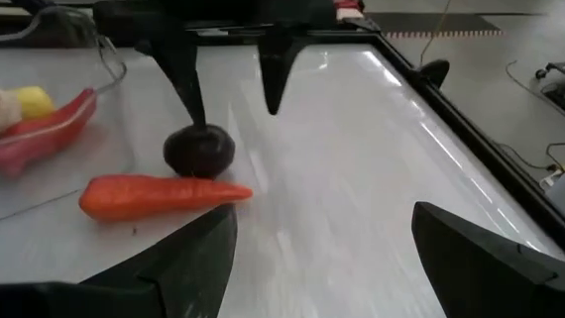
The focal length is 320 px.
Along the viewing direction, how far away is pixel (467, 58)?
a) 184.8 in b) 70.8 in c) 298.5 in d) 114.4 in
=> d
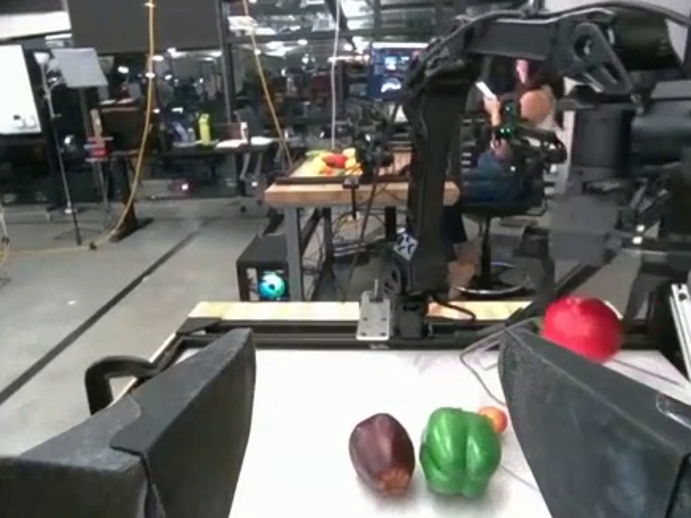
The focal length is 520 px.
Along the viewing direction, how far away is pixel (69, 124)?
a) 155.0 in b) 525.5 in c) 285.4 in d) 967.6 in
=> a
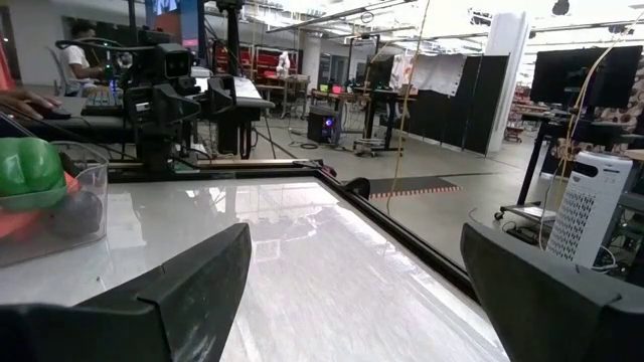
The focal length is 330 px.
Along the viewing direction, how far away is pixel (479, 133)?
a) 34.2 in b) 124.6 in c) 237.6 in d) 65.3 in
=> c
